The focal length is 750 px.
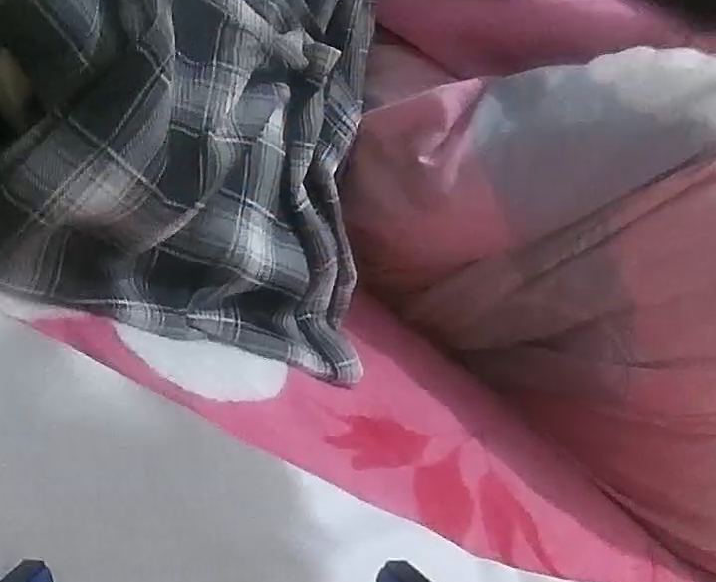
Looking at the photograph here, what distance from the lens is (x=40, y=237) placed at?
24.0 cm

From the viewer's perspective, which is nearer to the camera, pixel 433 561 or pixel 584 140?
pixel 433 561

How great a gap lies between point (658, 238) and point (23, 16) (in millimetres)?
337

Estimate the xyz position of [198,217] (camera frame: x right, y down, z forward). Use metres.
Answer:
(-0.065, -0.031, 0.302)

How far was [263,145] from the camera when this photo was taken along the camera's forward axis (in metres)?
0.328

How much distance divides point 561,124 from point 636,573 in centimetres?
26.5

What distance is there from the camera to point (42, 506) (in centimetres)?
15.4

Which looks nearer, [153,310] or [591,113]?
[153,310]

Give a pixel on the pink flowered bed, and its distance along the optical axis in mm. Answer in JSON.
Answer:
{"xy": [416, 456], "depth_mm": 361}

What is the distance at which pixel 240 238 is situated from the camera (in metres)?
0.322

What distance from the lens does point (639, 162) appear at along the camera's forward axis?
388 millimetres

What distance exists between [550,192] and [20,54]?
28.9cm

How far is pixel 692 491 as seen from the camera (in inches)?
18.15

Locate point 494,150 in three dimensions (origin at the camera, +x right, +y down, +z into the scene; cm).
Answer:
(7.7, -7.8, 40.8)

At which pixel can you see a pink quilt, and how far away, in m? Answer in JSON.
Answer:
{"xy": [706, 317], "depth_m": 0.405}

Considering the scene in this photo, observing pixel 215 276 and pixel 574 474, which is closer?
pixel 215 276

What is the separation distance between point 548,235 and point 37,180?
0.299 metres

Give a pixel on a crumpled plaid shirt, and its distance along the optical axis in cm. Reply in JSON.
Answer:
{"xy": [176, 119], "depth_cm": 26.8}

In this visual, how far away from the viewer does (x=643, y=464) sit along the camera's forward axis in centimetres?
47.2

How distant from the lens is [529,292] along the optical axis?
463 mm
